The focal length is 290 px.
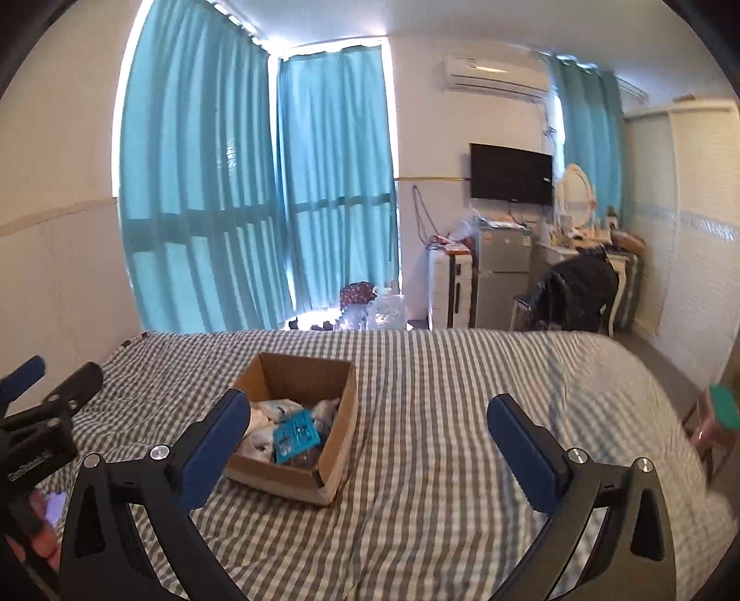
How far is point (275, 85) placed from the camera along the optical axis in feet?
5.737

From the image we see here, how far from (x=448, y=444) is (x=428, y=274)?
194.8 cm

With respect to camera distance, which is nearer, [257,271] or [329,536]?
[329,536]

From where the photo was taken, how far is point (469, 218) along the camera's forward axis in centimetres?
197.4

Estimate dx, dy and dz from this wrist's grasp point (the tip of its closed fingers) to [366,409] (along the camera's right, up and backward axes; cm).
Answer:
(-0.5, -14.4, -37.0)

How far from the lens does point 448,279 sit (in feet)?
5.993

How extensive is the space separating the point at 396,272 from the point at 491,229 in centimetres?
88.6

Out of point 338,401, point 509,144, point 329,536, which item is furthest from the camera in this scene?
point 509,144

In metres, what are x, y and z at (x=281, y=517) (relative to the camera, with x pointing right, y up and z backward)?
(-0.121, -0.289, -0.309)

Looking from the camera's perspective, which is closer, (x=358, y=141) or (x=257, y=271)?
(x=257, y=271)

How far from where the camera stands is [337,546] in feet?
0.870

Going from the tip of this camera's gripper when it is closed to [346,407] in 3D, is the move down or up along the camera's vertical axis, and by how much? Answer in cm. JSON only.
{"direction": "down", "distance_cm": 10.7}

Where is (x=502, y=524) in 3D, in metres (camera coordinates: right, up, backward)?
(0.167, -0.267, -0.252)

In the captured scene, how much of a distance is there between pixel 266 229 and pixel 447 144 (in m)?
1.514

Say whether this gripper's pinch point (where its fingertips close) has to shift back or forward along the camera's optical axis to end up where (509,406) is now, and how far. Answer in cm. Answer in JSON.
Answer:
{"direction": "back", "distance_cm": 4.0}

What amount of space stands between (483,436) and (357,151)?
7.353 feet

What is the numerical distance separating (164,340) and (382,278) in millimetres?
1911

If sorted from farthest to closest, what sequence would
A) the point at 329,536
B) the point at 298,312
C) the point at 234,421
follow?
the point at 298,312, the point at 329,536, the point at 234,421

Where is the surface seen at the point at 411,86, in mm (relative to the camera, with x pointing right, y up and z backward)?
(343, 1763, -1727)

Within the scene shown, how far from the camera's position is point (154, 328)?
919 mm

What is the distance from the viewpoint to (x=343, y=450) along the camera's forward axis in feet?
1.226

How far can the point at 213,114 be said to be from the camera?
1112 mm

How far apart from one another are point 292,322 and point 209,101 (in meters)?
1.804

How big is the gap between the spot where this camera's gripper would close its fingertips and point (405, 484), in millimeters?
285

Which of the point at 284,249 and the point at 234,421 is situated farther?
the point at 284,249

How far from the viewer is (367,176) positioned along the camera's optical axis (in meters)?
2.136

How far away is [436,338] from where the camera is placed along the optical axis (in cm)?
65.5
